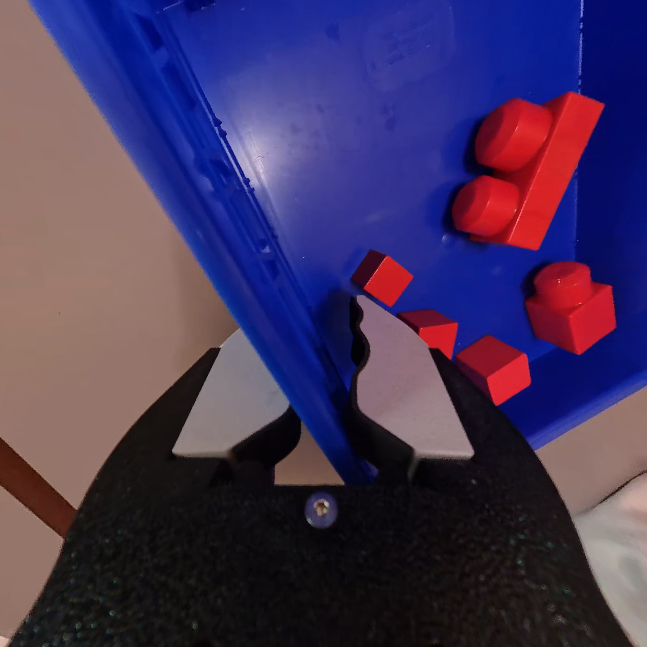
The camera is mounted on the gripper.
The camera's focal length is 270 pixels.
Q1. What is the range offset of the surface at 446,345 behind the surface at 89,187?
A1. about 4.4 cm

Q2. depth from camera for the surface at 580,318
A2. about 16.9 cm

Q3. Would you say the surface at 151,391 or the surface at 166,210 is farther from the camera?
A3. the surface at 151,391

Q4. The surface at 120,196 is how far from the camera?
A4. about 11.7 cm

